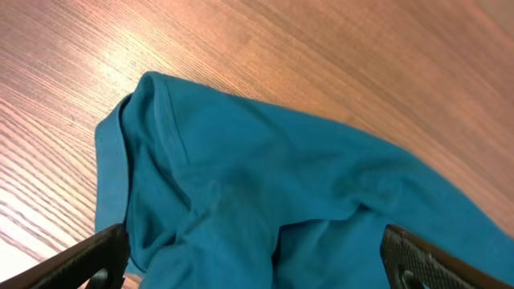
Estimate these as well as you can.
The straight-line distance between the gripper tips and the fabric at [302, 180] is 22.0 centimeters.
